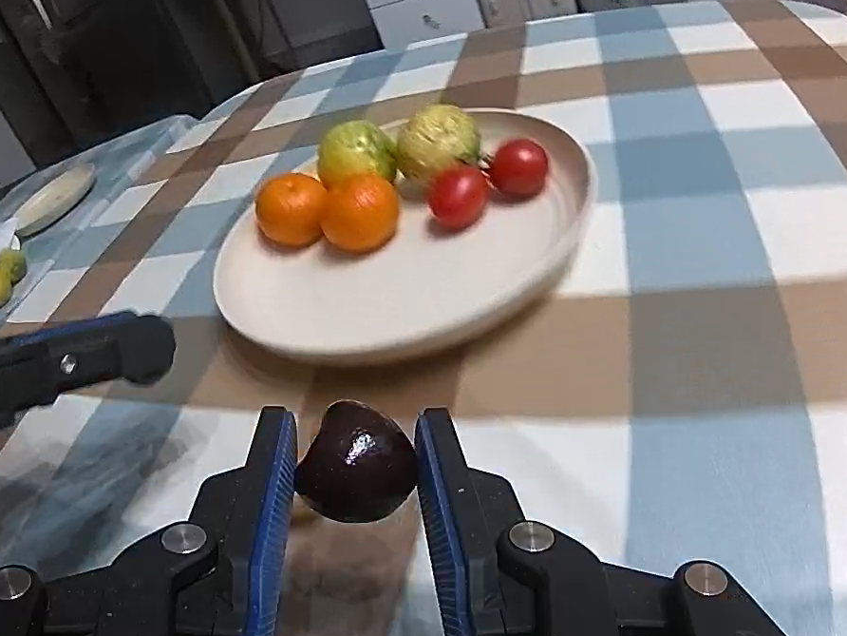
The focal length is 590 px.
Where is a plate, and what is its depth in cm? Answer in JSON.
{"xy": [428, 291], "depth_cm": 27.0}
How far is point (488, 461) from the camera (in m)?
0.19
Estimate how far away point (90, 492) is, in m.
0.25
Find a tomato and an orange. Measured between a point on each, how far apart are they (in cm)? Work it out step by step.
Tomato: at (460, 192), depth ≈ 28.7 cm
Orange: at (360, 218), depth ≈ 29.8 cm
Difference in the image plane ≈ 5.1 cm
Depth difference = 29.8 − 28.7 = 1.1 cm
Total distance = √(difference in the image plane² + depth difference²) = √(5.1² + 1.1²) = 5.2 cm
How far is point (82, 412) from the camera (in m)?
0.30
